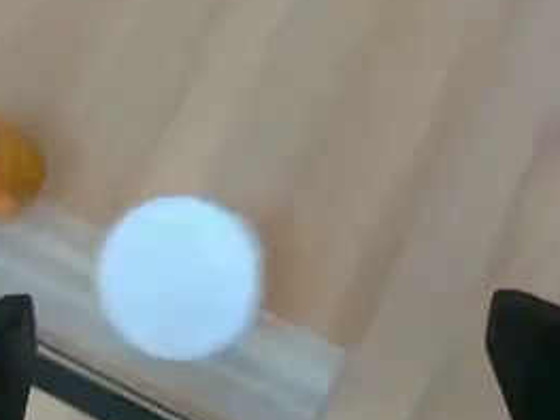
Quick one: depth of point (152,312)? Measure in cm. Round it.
19 centimeters
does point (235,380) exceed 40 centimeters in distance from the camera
no
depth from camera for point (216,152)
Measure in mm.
252 millimeters
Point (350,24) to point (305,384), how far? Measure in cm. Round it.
13 centimeters
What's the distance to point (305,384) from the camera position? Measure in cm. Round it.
25 centimeters
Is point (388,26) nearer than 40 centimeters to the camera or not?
yes
